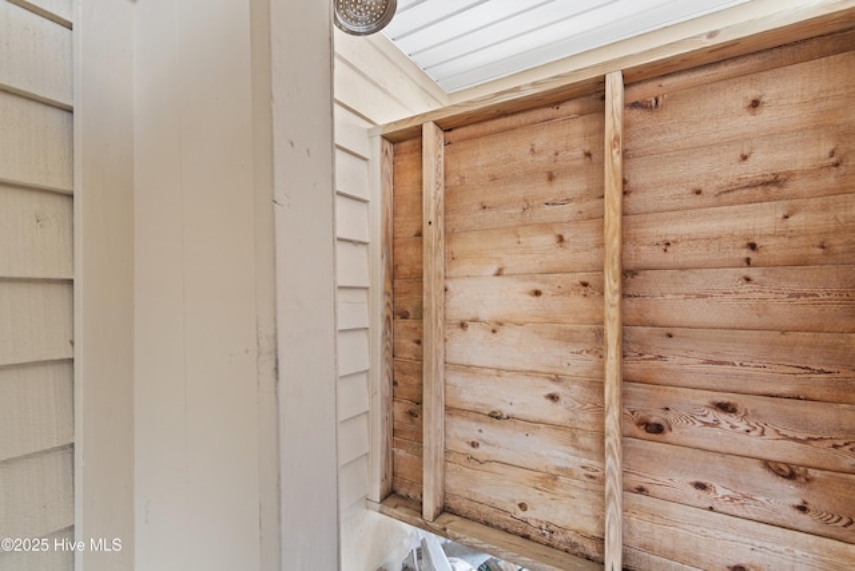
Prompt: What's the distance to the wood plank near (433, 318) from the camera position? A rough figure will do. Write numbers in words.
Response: One hundred sixty-four centimetres

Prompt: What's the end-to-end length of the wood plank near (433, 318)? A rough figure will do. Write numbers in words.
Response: One hundred fifty-three centimetres

